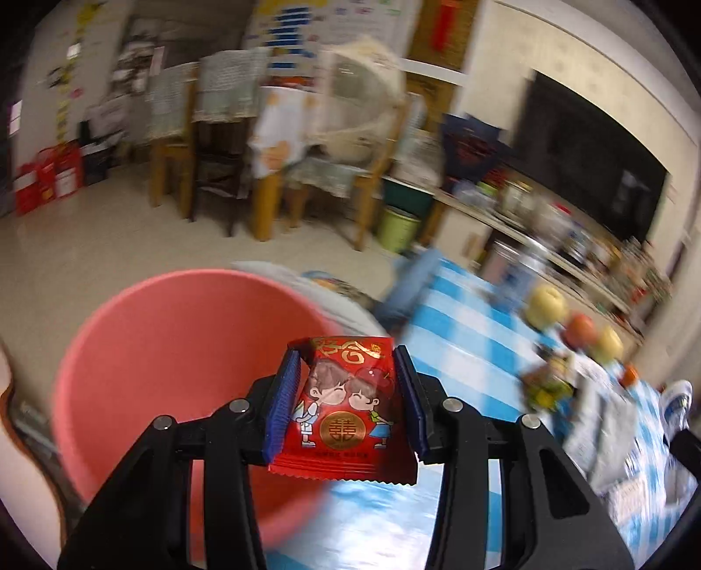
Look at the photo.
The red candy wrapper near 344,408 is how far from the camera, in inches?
3.6 in

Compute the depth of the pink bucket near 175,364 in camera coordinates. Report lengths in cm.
22.3 cm

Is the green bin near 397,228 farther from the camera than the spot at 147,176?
nope

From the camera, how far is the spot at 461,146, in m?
1.186 m

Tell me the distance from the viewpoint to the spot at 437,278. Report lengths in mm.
454 mm

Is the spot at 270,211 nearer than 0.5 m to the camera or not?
nope

